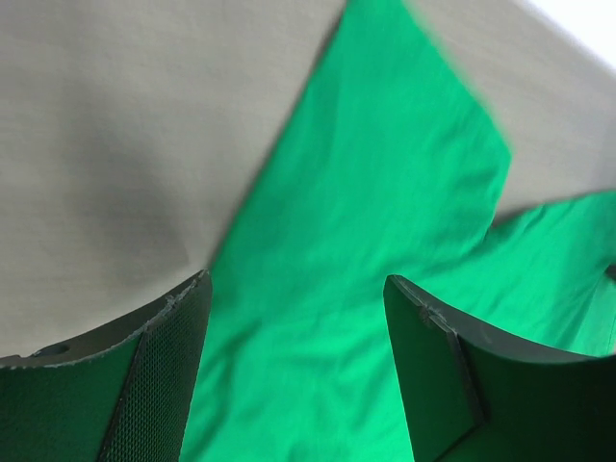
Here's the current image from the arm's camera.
if the hand moves 2in straight ahead, does it still fall short of the green cloth at (381, 180)
Return a boolean. True
Please report the left/right offset of the green cloth at (381, 180) from the gripper. (in inches) Right by 1.8in
